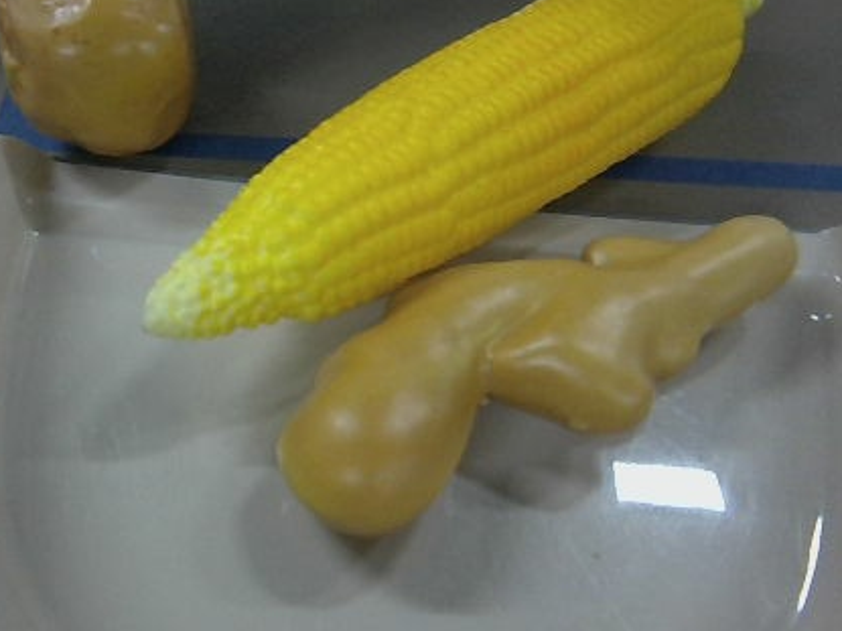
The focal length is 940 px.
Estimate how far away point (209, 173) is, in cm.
27.4
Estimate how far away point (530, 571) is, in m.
0.206
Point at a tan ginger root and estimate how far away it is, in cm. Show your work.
Position in the image: (567, 339)
Endpoints: (280, 460), (792, 237)
Span in the image = √((792 - 280)² + (460 - 237)²) = 558 px
Physical span ≈ 12.5 cm
Depth = focal length · physical span / span in the image = 940 · 12.5 / 558 = 21.1 cm
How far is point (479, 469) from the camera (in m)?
0.220
